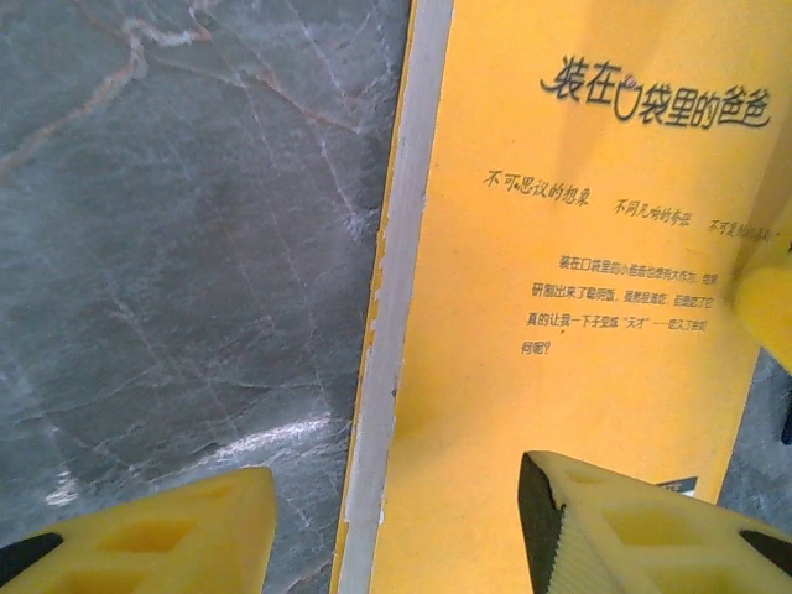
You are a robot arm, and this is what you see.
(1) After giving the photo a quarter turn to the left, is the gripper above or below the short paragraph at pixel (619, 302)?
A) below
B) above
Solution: A)
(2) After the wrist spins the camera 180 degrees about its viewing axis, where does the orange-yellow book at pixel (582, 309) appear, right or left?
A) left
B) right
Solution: A)
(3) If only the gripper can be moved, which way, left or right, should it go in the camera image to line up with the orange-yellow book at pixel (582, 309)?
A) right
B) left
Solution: A)
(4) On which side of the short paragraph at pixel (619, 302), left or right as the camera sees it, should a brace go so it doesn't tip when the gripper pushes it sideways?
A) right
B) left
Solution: A)
